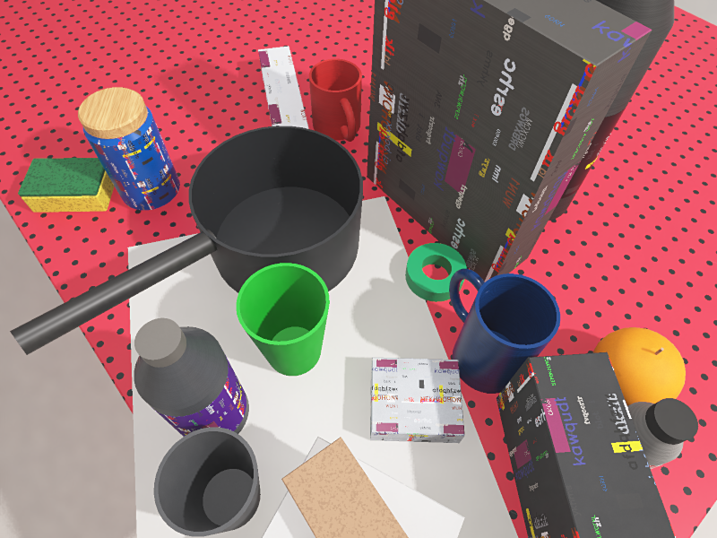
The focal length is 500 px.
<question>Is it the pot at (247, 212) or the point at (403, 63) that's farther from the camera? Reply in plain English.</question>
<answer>The pot at (247, 212) is the more distant one.</answer>
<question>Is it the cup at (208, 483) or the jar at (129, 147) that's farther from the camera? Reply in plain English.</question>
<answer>The jar is the more distant one.</answer>
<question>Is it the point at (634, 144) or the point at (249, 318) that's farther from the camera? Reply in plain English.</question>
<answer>The point at (634, 144) is the more distant one.</answer>
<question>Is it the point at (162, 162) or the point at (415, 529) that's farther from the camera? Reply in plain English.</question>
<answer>The point at (162, 162) is the more distant one.</answer>
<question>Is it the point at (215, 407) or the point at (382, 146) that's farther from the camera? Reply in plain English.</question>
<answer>The point at (382, 146) is the more distant one.</answer>
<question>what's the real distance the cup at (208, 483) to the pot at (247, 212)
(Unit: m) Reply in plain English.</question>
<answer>I'd say 0.296 meters.</answer>
